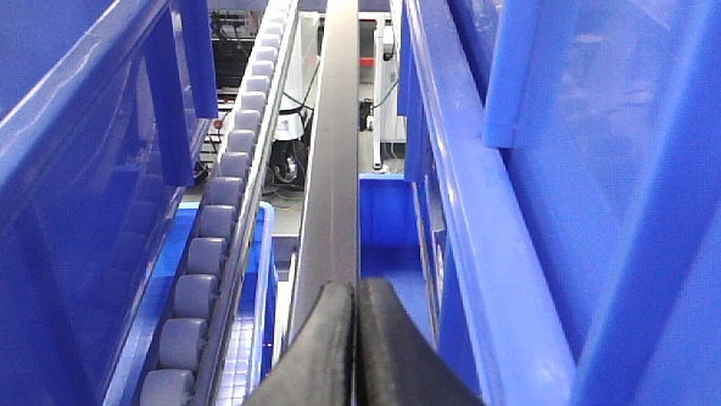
Q: how far left or right do the fingers have to go to be in line with the blue bin near (90, 96)
(A) left: 0.104 m (B) right: 0.104 m
A: (A) left: 0.104 m
Q: How far does the arm still need to advance before the fingertips are even with the blue bin near (90, 96)?
(A) 0.137 m (B) 0.255 m (C) 0.073 m
A: (A) 0.137 m
